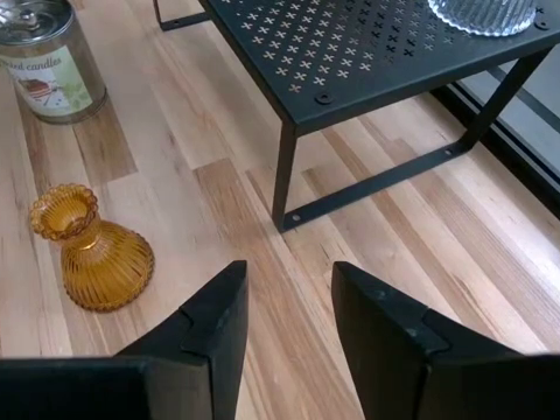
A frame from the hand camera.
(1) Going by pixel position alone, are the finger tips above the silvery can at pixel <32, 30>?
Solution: No
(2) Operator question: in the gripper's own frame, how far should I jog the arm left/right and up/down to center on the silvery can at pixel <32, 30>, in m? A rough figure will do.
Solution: Left 0.20 meters, up 0.09 meters
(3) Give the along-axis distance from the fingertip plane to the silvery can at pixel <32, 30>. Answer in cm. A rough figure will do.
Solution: 24 centimeters
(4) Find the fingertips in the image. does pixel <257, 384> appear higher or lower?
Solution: Lower
